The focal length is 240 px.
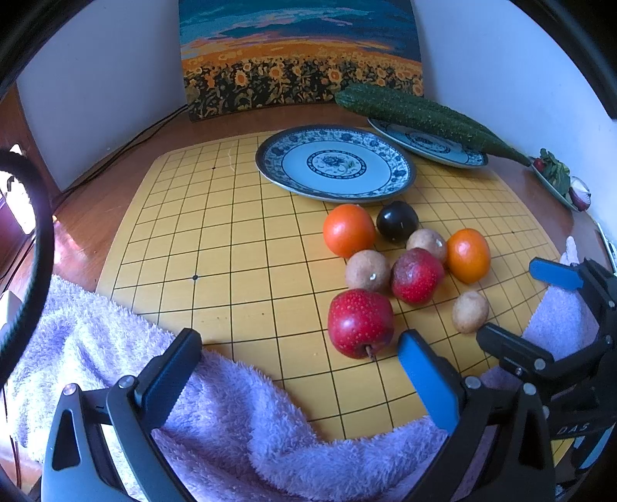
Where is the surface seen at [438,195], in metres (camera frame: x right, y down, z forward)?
(0.133, -0.064, 0.190)

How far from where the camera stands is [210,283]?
0.450 ft

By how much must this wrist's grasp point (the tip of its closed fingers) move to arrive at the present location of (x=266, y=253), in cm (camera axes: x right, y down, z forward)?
(-2.0, -4.1, 2.0)

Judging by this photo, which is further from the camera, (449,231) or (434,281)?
(449,231)

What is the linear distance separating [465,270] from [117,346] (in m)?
0.212

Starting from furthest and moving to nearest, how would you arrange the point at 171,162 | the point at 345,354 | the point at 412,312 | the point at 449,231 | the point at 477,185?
the point at 171,162, the point at 477,185, the point at 449,231, the point at 412,312, the point at 345,354

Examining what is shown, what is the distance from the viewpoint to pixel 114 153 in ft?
1.014

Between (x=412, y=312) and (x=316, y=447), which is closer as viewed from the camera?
(x=316, y=447)

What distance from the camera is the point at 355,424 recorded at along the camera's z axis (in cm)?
8.9

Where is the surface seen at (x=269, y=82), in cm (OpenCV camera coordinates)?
(-5.2, -32.1, 32.8)

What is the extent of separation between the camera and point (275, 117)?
0.317m

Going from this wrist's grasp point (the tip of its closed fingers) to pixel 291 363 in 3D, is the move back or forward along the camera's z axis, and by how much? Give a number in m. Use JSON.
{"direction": "back", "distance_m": 0.022}

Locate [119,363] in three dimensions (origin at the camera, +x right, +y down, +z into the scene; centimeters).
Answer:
(-10.1, 5.6, 9.6)

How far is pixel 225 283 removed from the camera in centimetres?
13.8

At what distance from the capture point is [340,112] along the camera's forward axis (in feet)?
1.089

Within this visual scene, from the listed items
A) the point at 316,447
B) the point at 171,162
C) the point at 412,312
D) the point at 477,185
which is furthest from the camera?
the point at 171,162

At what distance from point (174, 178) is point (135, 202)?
0.049 meters

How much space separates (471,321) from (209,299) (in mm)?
150

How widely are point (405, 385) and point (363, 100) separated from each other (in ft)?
0.964

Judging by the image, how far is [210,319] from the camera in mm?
123

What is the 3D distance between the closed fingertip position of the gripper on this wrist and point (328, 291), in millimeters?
25

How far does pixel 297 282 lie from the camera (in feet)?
0.451

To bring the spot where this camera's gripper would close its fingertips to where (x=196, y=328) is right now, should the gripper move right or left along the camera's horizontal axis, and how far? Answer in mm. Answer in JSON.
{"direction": "left", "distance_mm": 57}

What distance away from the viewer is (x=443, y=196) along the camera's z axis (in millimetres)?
189

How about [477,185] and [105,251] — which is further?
[477,185]

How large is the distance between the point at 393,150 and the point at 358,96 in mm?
90

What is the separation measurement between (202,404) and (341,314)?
76 mm
